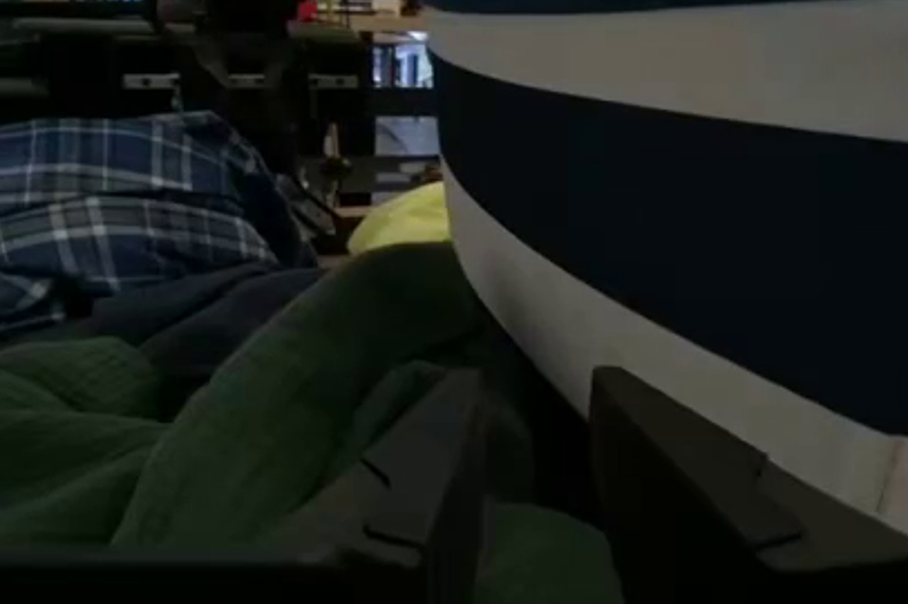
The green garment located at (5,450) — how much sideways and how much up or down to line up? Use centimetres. 16.0 left, 7.9 down
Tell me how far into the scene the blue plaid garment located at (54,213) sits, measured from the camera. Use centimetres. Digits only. 38.1
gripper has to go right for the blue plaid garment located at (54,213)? no
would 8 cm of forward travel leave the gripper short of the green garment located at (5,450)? yes
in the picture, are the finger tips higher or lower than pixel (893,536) higher
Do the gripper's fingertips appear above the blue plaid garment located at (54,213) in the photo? no
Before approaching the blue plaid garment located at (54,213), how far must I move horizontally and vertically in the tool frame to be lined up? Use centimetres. 23.0 left, 4.8 down
